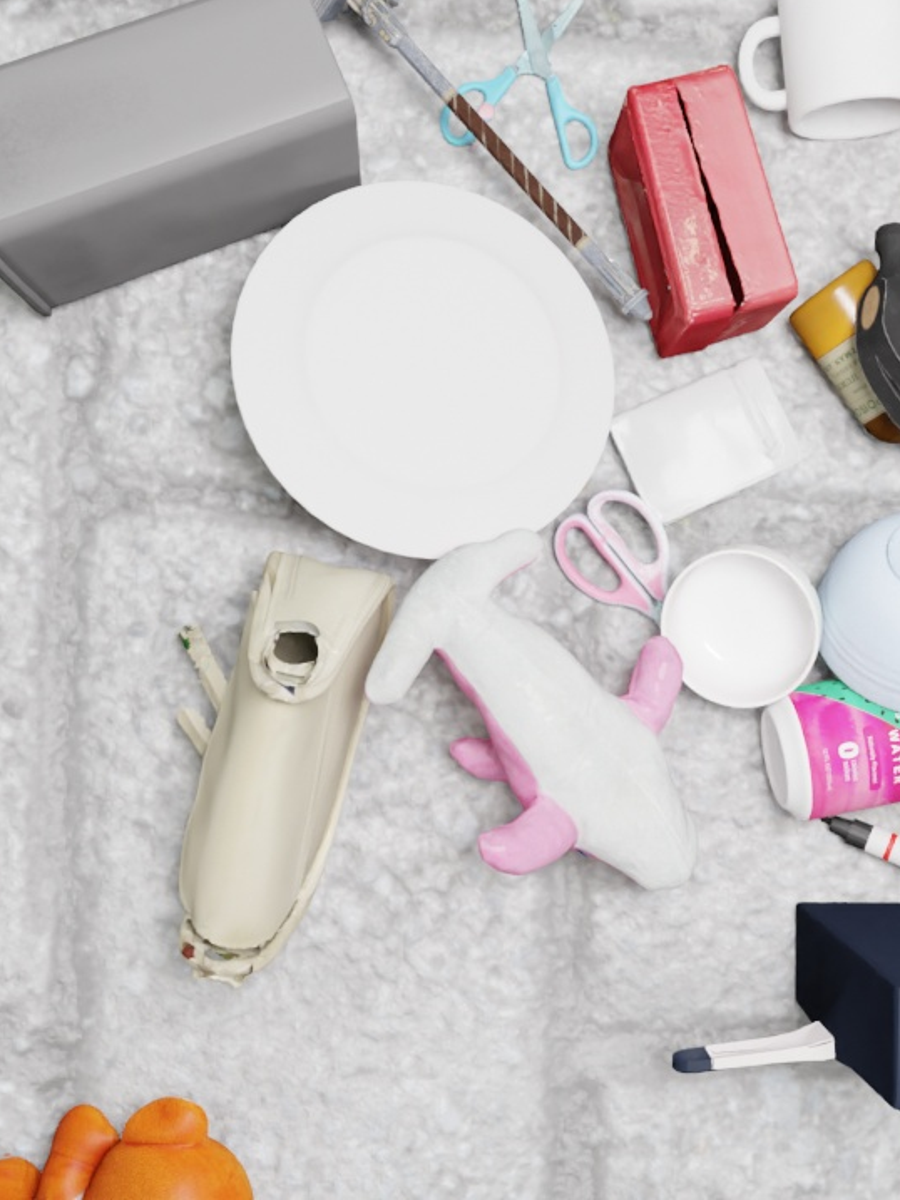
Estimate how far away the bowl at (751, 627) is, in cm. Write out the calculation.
Edge pixels: (659, 627), (822, 627)
Real size ≈ 10.6 cm
Size in the image = 822 - 659 = 163 px
Focal length ≈ 1540 px
Depth = focal length × real size / size in the image = 1540 × 10.6 / 163 = 100.1 cm
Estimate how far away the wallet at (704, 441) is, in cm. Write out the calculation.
Edge pixels: (629, 476), (781, 405)
Real size ≈ 11.4 cm
Size in the image = √((781 - 629)² + (476 - 405)²) = 168 px
Depth = focal length × real size / size in the image = 1540 × 11.4 / 168 = 104.5 cm
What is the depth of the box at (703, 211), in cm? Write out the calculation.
Edge pixels: (666, 79), (731, 337)
Real size ≈ 17.1 cm
Size in the image = √((731 - 666)² + (337 - 79)²) = 266 px
Depth = focal length × real size / size in the image = 1540 × 17.1 / 266 = 99.0 cm
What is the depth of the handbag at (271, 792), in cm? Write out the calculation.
Edge pixels: (301, 555), (199, 974)
Real size ≈ 26.1 cm
Size in the image = √((301 - 199)² + (974 - 555)²) = 431 px
Depth = focal length × real size / size in the image = 1540 × 26.1 / 431 = 93.3 cm
